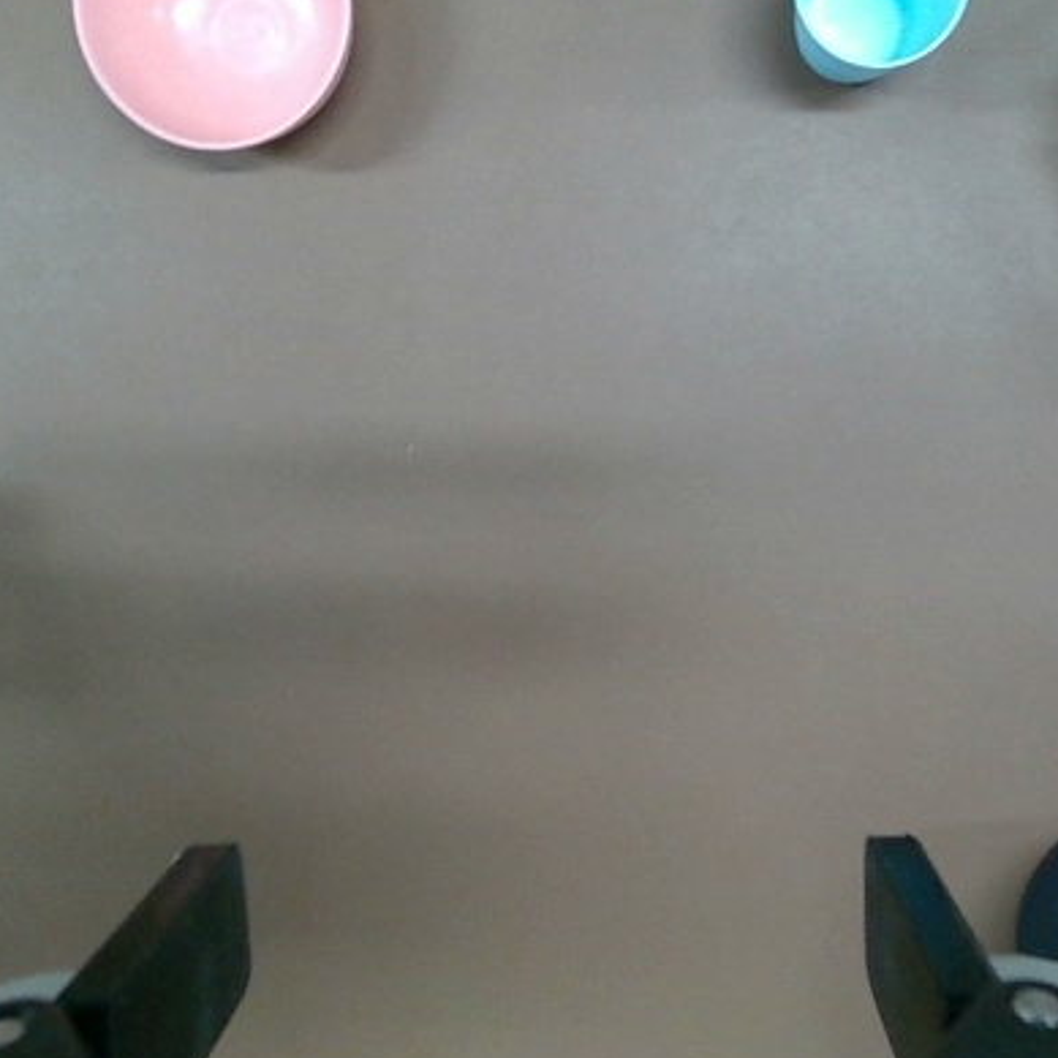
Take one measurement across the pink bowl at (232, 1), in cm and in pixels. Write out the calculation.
Real size ≈ 13.0 cm
Edge pixels: (74, 1), (349, 1)
Apparent size = 349 − 74 = 275 px
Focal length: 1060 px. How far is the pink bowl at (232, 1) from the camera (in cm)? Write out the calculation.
Depth = focal length × real size / apparent size = 1060 × 13.0 / 275 = 50.1 cm
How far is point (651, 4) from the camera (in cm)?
53.8
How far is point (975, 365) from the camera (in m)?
0.558
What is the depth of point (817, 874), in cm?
60.3
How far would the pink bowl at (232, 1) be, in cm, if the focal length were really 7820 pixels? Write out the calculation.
Depth = focal length × real size / apparent size = 7820 × 13.0 / 275 = 369.7 cm
